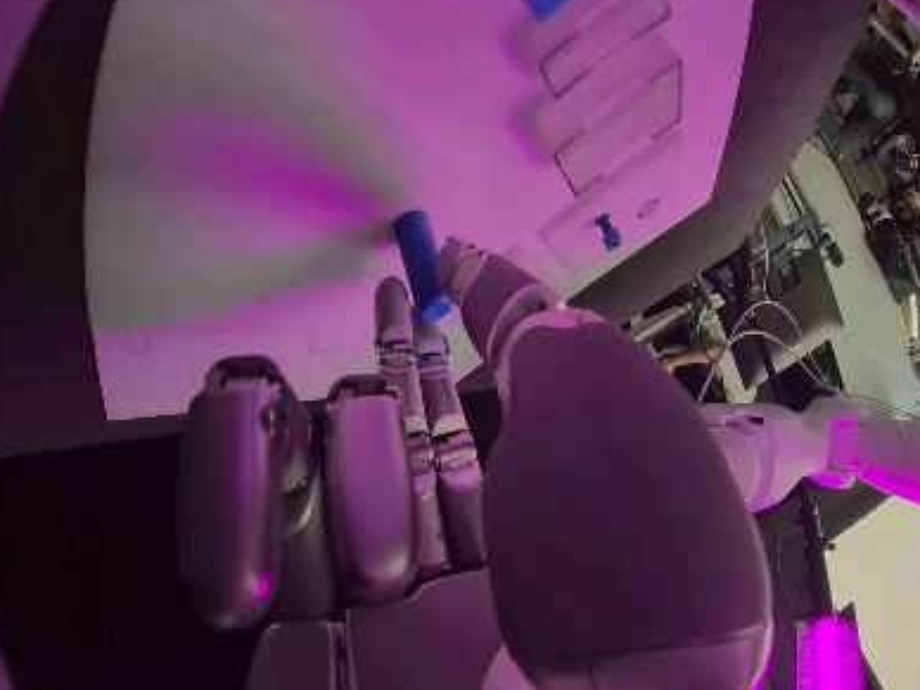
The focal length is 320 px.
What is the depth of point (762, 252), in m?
1.094
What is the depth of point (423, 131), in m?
0.109
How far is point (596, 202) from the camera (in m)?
0.197
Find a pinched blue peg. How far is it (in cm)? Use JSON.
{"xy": [420, 266], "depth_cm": 12.6}
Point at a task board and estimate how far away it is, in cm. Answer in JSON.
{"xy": [257, 98], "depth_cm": 6.4}
